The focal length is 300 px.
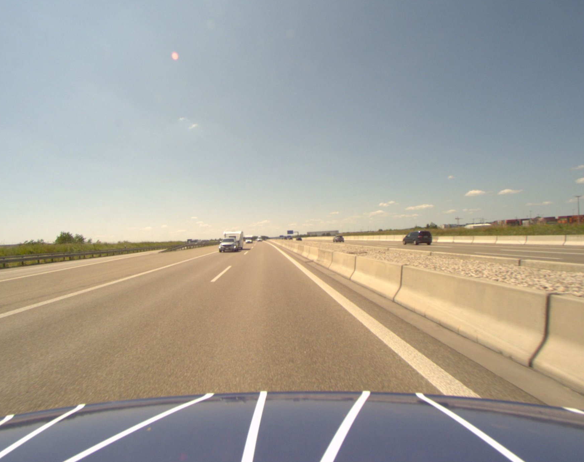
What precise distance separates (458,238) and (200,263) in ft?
109

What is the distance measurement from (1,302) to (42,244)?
29.9 metres

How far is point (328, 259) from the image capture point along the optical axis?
14.9m

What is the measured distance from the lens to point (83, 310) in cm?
688

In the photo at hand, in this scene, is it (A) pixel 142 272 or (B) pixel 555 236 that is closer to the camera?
(A) pixel 142 272

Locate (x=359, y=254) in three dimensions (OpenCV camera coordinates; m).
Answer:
(3.00, 1.08, 14.36)

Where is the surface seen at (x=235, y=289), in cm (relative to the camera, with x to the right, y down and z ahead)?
(-189, 189, 967)

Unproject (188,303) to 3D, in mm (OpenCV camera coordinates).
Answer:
(-2738, 1885, 7587)

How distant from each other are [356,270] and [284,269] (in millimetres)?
5361

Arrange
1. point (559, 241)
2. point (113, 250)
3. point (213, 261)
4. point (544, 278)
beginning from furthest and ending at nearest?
point (113, 250) → point (559, 241) → point (213, 261) → point (544, 278)

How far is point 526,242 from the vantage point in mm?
29766

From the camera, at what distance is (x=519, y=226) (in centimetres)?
3593

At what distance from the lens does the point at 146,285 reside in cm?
1063

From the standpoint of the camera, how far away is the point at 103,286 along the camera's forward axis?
10.5 meters

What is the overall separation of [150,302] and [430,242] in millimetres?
32690

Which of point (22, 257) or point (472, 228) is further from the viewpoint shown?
point (472, 228)

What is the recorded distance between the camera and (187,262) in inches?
801

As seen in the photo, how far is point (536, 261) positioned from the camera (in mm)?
15664

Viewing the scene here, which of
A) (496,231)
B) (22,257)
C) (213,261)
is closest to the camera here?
(213,261)

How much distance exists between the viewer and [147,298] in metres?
8.32

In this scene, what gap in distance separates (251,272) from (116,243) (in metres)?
50.1

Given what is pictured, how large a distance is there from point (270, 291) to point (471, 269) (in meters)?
5.27
